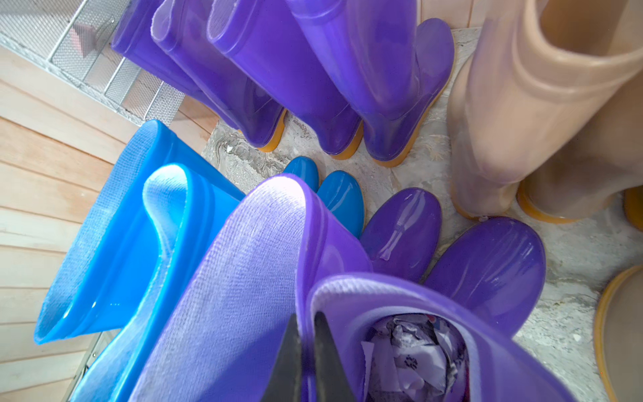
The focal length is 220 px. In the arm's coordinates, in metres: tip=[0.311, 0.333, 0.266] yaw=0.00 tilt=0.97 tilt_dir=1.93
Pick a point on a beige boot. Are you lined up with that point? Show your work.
Beige boot: at (548, 66)
Where the gripper would land if it went straight down: (310, 326)
Gap right in the image ~ 0.103 m
Gap up in the image ~ 0.086 m
Image right, in the arm's axes = (cos(yaw), sin(yaw)) = (cos(0.00), sin(0.00)) = (1.000, 0.000)
Image up, in the arm's axes = (-sin(yaw), cos(yaw)) = (0.000, 1.000)
Move = gap right * image right + gap up * image up = 0.103 * (1.000, 0.000) + 0.086 * (0.000, 1.000) = (0.103, 0.086) m
Goal = tip + move = (0.311, 0.333) + (0.103, 0.086) = (0.414, 0.419) m
Distance to move = sqrt(0.103**2 + 0.086**2) = 0.134 m
Lined up (within 0.02 m)? 0.134 >= 0.02, so no
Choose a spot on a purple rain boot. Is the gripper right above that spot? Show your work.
Purple rain boot: at (387, 60)
Where the gripper would land if it went straight down: (310, 326)
Gap right in the image ~ 0.047 m
Gap up in the image ~ 0.207 m
Image right, in the arm's axes = (cos(yaw), sin(yaw)) = (cos(0.00), sin(0.00)) = (1.000, 0.000)
Image up, in the arm's axes = (-sin(yaw), cos(yaw)) = (0.000, 1.000)
Move = gap right * image right + gap up * image up = 0.047 * (1.000, 0.000) + 0.207 * (0.000, 1.000) = (0.047, 0.207) m
Goal = tip + move = (0.311, 0.333) + (0.047, 0.207) = (0.358, 0.540) m
Distance to move = sqrt(0.047**2 + 0.207**2) = 0.212 m
Lined up (within 0.02 m)? 0.212 >= 0.02, so no
